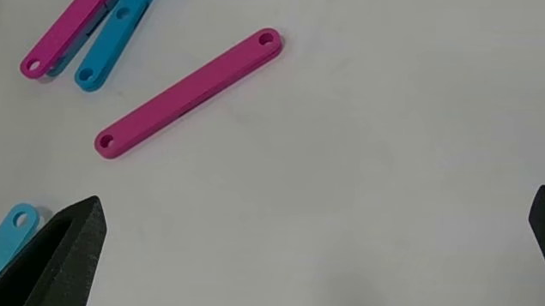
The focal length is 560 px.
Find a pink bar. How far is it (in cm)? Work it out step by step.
Location: (257, 50)
Opposite edges: (97, 152), (280, 35)
Span in pixels = √((280 − 97)² + (152 − 35)²) = 217 px
True span ≈ 12.8 cm
Distance = focal length × true span / span in pixels = 560 × 12.8 / 217 = 33.0 cm
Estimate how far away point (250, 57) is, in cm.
32.7
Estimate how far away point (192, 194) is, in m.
0.311
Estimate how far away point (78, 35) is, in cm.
36.6
